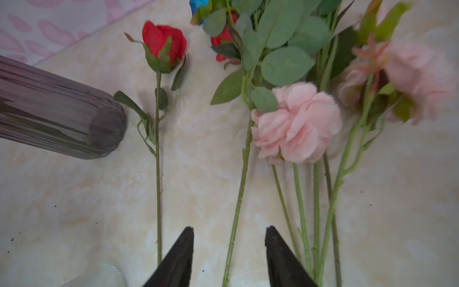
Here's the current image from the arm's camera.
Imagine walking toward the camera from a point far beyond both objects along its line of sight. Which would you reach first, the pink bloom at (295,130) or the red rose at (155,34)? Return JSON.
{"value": "the red rose"}
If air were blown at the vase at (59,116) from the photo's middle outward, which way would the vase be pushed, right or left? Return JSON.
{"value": "left"}
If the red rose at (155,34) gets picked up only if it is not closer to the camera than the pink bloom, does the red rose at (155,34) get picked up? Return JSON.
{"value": "yes"}
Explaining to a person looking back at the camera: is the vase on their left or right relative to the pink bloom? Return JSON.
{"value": "right"}
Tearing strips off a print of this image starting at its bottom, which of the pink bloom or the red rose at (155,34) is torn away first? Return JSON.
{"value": "the pink bloom"}
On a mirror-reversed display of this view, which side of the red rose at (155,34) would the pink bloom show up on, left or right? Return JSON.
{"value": "left"}
